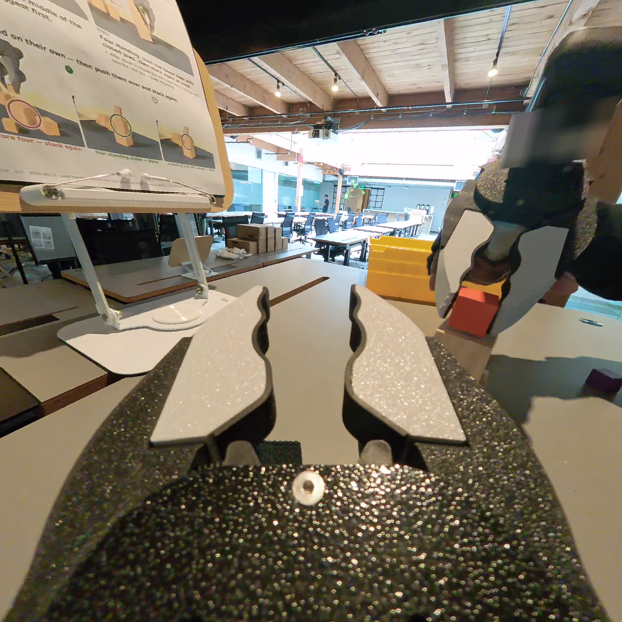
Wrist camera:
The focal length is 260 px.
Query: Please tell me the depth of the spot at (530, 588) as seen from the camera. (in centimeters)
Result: Around 3.9cm.
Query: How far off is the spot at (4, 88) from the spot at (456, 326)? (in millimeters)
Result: Around 426mm.
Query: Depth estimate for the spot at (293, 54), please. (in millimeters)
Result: 4099mm or so.
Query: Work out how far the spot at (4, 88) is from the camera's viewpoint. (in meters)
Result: The camera is 0.226m from the spot at (4, 88).
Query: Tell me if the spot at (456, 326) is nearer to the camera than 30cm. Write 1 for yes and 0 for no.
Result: 1
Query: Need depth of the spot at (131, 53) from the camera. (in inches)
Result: Close to 12.3in.
